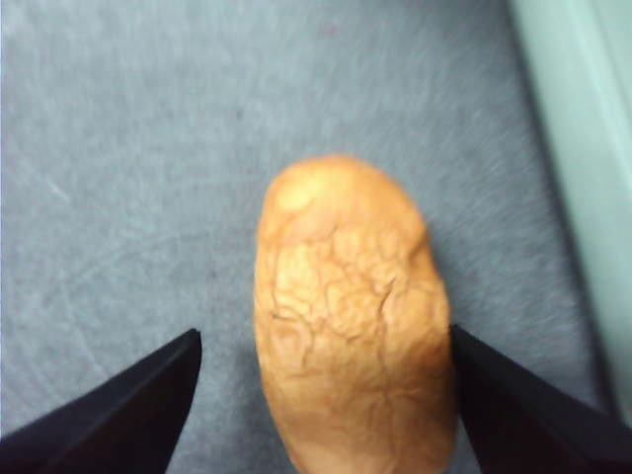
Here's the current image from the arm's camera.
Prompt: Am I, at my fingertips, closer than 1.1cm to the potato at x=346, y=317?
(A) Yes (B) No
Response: B

